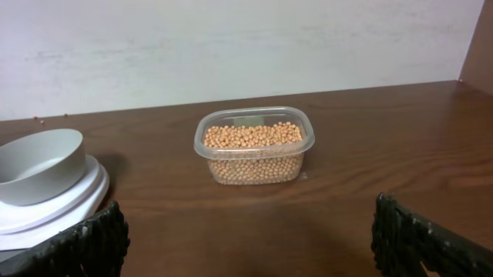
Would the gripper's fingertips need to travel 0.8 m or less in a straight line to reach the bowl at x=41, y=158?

yes

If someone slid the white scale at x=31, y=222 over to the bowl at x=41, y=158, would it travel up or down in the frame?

up

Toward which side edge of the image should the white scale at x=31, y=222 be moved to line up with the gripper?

right

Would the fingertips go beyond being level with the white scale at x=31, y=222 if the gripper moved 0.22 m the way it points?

yes

